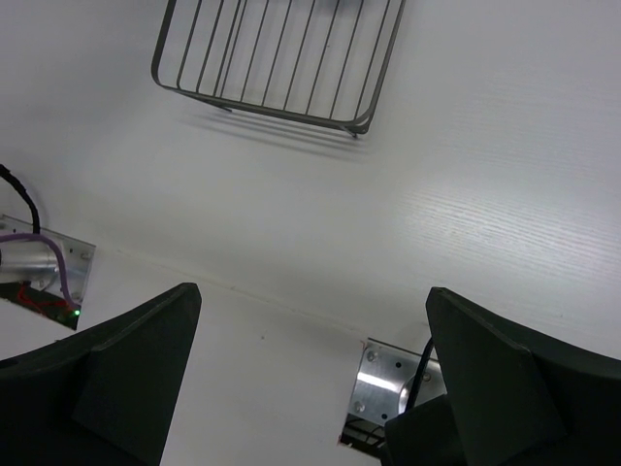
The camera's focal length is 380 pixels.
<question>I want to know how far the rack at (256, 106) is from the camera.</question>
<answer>15.8 in</answer>
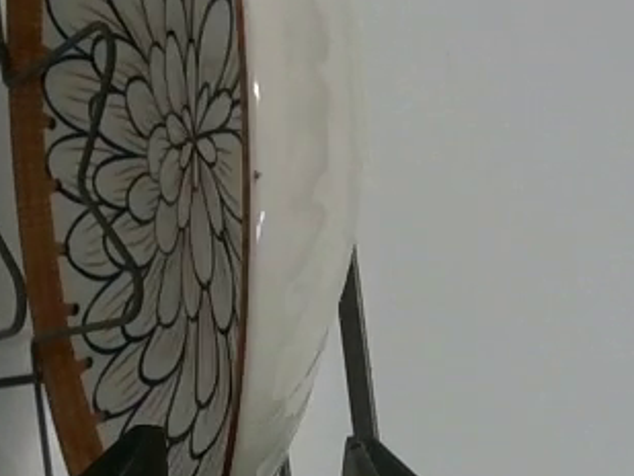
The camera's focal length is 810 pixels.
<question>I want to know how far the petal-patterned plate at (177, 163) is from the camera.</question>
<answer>7.6 in</answer>
